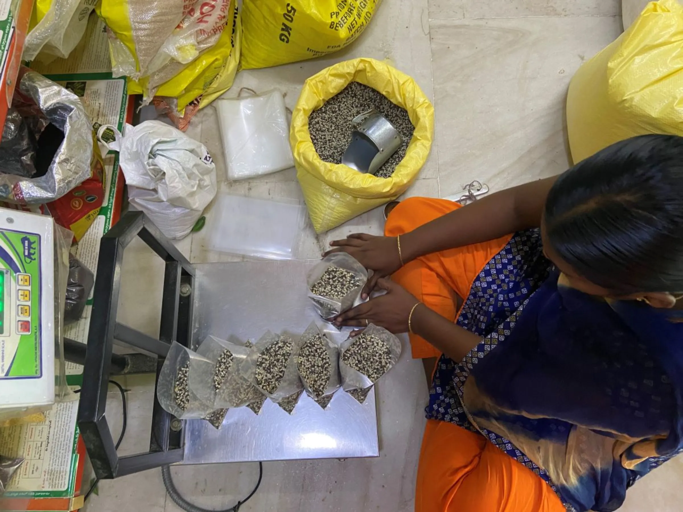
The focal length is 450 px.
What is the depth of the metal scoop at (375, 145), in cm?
115.8
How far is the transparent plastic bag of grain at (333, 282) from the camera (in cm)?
98.4
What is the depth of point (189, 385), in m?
0.83
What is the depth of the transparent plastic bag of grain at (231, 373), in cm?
86.8
